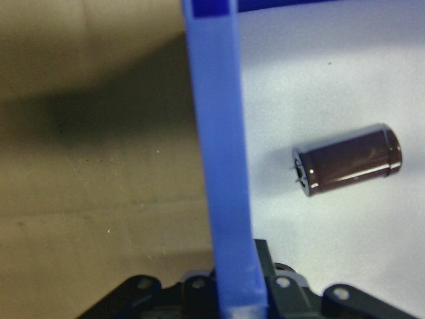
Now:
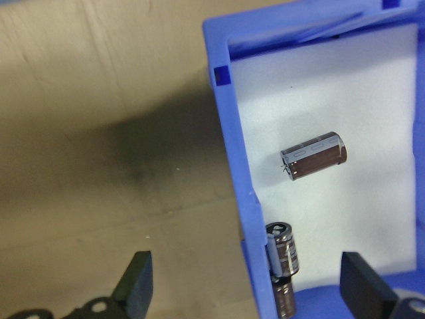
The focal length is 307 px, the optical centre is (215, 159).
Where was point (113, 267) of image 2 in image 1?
[63, 262]
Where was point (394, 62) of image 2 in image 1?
out of view
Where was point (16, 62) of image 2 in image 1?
out of view
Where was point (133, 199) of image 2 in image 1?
[95, 181]
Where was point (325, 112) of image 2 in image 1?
[368, 102]
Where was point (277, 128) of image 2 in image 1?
[299, 115]
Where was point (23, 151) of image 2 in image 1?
out of view
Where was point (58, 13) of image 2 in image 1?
out of view
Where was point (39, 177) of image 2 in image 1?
out of view
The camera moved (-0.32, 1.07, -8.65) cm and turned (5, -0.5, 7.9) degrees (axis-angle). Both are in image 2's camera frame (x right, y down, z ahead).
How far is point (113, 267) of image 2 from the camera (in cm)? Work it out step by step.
Match in image 1: (63, 262)
Lens distortion: small
Corrected for the turn = (63, 262) rotated by (-5, 0.5, -7.9) degrees = (79, 313)
Parallax in y = 313 - 267 = 46 px
Pixels from centre = 313 - 159 = 154 px
Depth = (focal length * move down - pixels from centre * move ahead) / parallax = (307 * 1.07 - 154 * (-8.65)) / 46 = (328.49 - (-1332.1)) / 46 = 1660.59 / 46 = 36.1 cm
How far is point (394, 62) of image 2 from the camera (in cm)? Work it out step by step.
Match in image 1: out of view, so can't triangulate
Depth ≈ 31.2 cm
